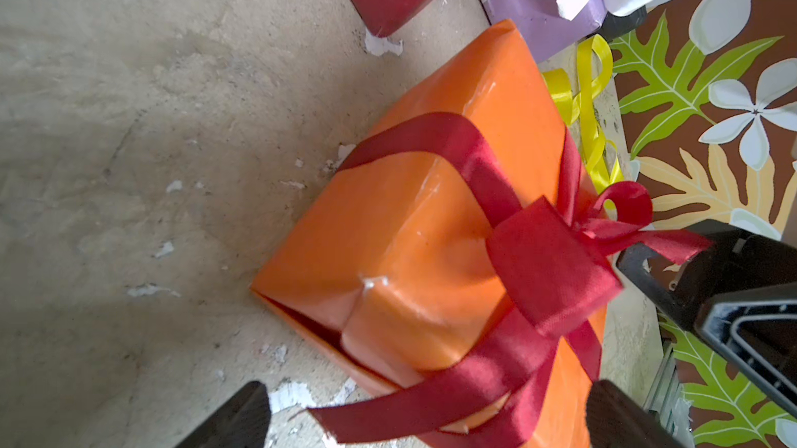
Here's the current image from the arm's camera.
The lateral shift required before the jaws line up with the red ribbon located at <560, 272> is 4 cm to the right.
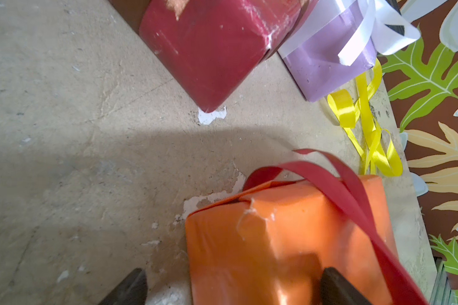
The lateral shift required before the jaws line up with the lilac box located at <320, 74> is 9 cm to the right.
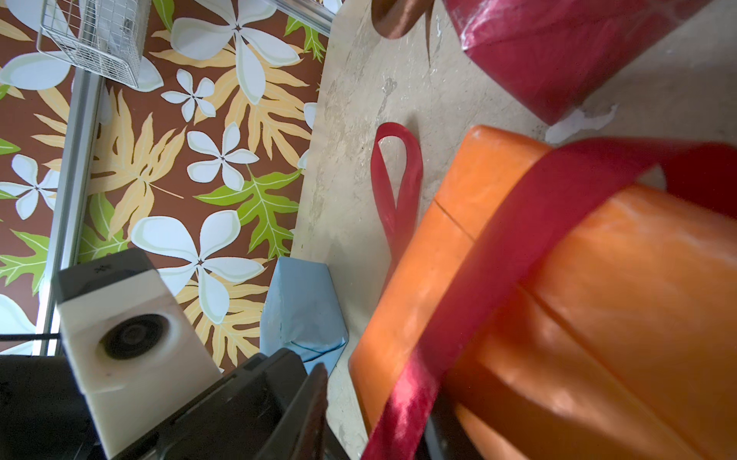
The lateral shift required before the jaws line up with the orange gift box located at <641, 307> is 5 cm to the right.
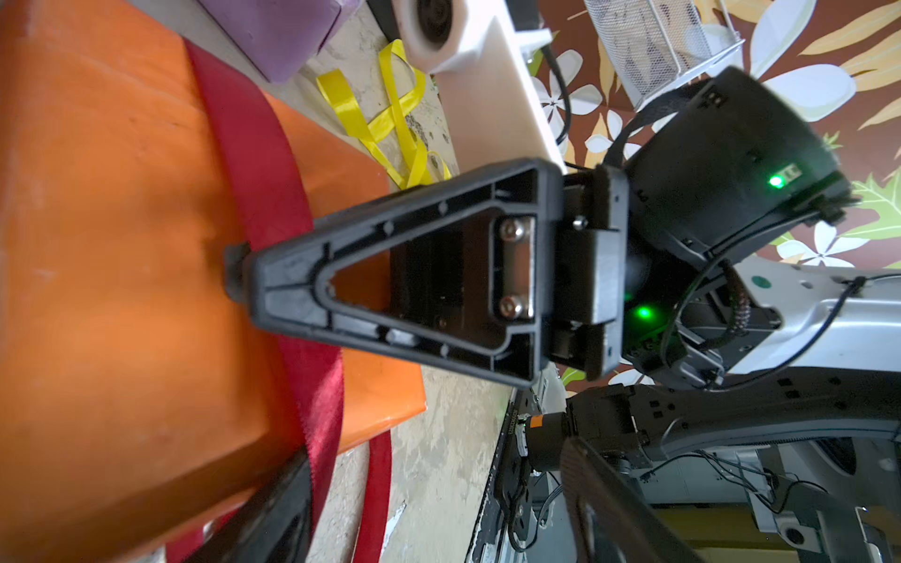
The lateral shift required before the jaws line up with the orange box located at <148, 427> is 6 cm to the left.
